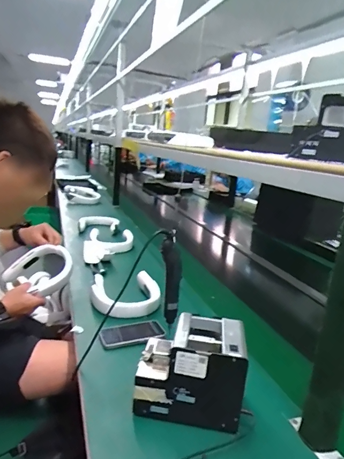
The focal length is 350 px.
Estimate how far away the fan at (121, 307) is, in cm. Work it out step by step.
Endpoints: (90, 298), (160, 292)
Real size ~ 20.4 cm
Size in pixels = sqrt((160 - 90)**2 + (298 - 292)**2) = 70 px
Depth = focal length * real size / size in pixels = 350 * 20.4 / 70 = 102.0 cm
